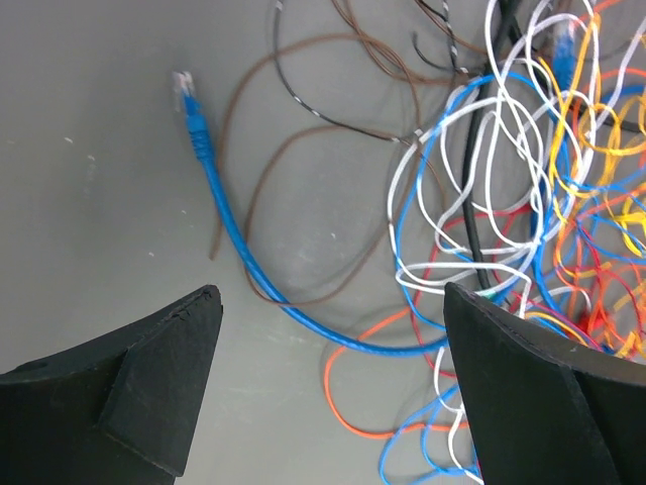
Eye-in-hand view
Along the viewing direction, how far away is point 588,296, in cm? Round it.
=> roughly 33 cm
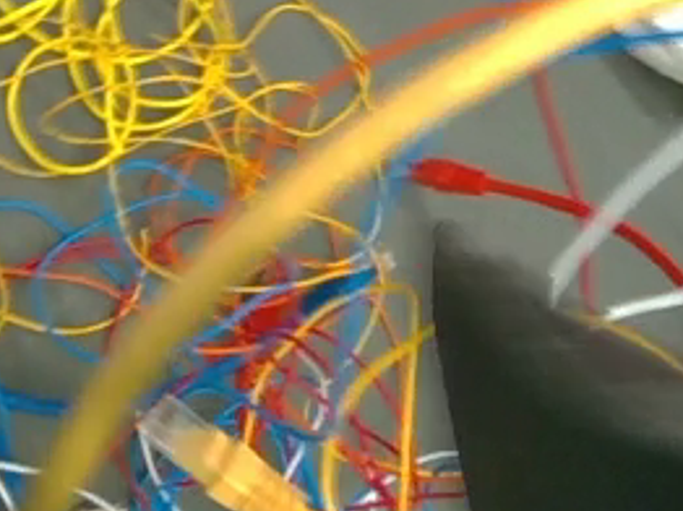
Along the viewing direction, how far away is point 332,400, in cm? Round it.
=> roughly 43 cm
